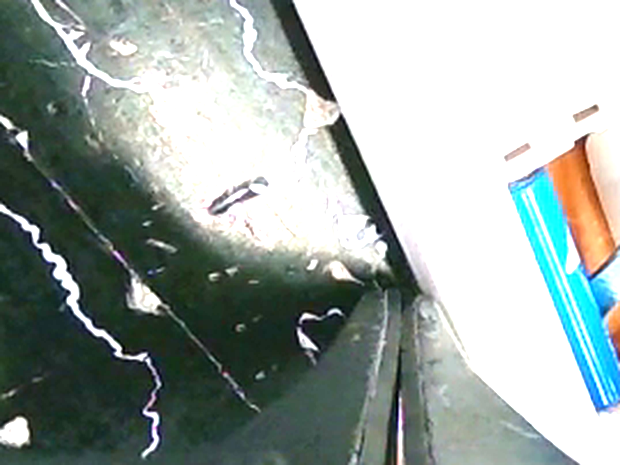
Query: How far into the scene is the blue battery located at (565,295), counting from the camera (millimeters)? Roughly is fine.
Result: 141 mm
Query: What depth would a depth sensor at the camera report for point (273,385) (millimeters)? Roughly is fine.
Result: 101 mm
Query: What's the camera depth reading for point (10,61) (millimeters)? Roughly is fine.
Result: 130 mm
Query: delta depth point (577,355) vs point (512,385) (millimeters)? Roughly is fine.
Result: 46 mm
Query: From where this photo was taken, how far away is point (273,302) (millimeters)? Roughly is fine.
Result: 147 mm
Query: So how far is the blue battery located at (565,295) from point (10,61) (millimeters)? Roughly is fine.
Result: 90 mm
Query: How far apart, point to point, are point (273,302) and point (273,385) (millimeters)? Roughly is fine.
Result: 46 mm
